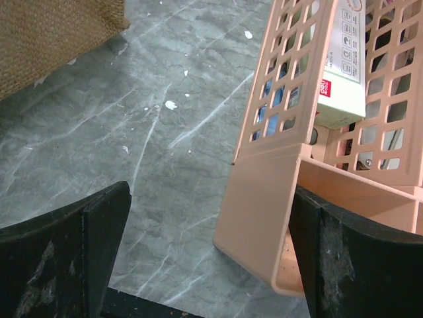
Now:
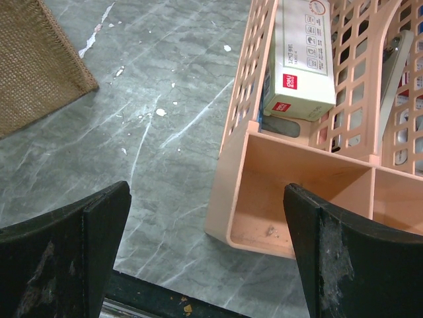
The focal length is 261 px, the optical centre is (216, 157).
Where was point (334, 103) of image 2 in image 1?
[363, 116]
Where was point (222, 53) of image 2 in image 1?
[242, 41]
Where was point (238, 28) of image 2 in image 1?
[262, 12]
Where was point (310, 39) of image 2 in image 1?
[346, 39]
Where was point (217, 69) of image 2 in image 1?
[236, 58]
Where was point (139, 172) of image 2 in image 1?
[143, 176]
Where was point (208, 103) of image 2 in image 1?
[224, 98]
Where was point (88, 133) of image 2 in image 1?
[82, 125]
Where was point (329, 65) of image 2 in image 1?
[362, 71]
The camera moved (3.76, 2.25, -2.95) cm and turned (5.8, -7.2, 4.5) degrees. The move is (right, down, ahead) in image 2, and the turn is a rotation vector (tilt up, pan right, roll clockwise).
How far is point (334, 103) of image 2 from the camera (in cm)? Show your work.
Same point in image 1: (363, 116)
Lens distortion: small
Corrected for the turn = (363, 116) rotated by (-5.8, 7.2, -4.5) degrees = (404, 127)
Disparity in x = 404 − 334 = 70 px
Pixels from centre = 404 − 216 = 188 px
Depth = (focal length × move right − pixels from centre × move ahead) ÷ disparity = (261 × 3.76 − 188 × (-2.95)) ÷ 70 = (981.36 − (-554.6)) ÷ 70 = 1535.96 ÷ 70 = 21.9 cm
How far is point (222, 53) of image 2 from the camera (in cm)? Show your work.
Same point in image 1: (242, 41)
Lens distortion: small
Corrected for the turn = (242, 41) rotated by (-5.8, 7.2, -4.5) degrees = (266, 67)
Disparity in x = 266 − 222 = 44 px
Pixels from centre = 266 − 216 = 50 px
Depth = (focal length × move right − pixels from centre × move ahead) ÷ disparity = (261 × 3.76 − 50 × (-2.95)) ÷ 44 = (981.36 − (-147.5)) ÷ 44 = 1128.86 ÷ 44 = 25.7 cm
